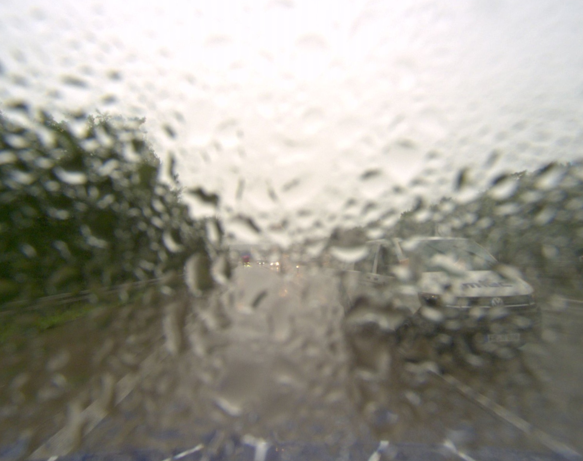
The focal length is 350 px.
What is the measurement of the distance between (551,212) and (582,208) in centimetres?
645

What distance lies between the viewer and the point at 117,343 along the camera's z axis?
686 centimetres

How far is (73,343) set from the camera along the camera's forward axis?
7.22 m

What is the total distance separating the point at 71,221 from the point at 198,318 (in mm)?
11030

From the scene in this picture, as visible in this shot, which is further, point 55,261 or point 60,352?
point 55,261

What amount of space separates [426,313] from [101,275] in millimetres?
19120

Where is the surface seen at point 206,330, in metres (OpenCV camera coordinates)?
(-2.16, 2.49, 8.45)

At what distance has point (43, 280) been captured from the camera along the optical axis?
14.7m

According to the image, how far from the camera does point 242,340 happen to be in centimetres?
721

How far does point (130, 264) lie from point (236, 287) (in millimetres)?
9960

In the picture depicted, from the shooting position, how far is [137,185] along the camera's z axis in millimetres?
20250

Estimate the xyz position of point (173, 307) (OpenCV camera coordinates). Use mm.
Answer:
(-4470, 2880, 12622)

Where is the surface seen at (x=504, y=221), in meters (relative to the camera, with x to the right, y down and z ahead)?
(32.58, -1.11, 57.81)

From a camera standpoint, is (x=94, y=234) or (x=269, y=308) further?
(x=94, y=234)

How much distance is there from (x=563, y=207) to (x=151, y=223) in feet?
165

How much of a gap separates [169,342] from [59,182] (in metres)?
11.5

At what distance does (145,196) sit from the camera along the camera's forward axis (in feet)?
72.0

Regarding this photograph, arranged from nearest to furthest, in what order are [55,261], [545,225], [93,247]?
[55,261] < [93,247] < [545,225]

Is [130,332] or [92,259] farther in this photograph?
[92,259]

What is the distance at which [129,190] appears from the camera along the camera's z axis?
22.1m

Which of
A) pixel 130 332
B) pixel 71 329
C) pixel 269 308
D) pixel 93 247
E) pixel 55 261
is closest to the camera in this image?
pixel 130 332

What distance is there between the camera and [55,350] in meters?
6.55

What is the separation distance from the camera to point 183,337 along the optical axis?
762 centimetres
